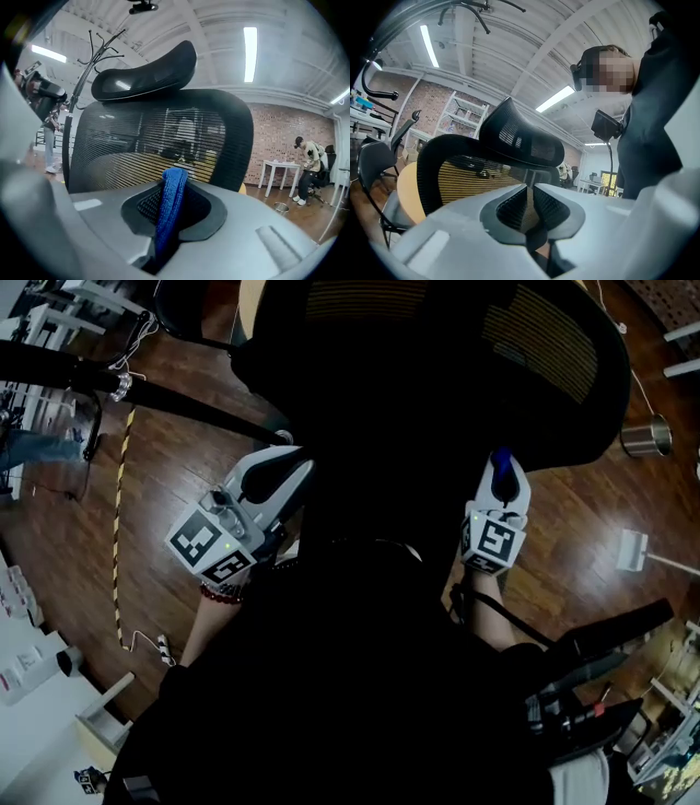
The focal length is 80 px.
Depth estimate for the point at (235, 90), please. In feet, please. Around 6.0 ft
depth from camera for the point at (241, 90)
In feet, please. Around 5.7 ft
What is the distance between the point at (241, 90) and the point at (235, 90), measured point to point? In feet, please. Around 0.5 ft
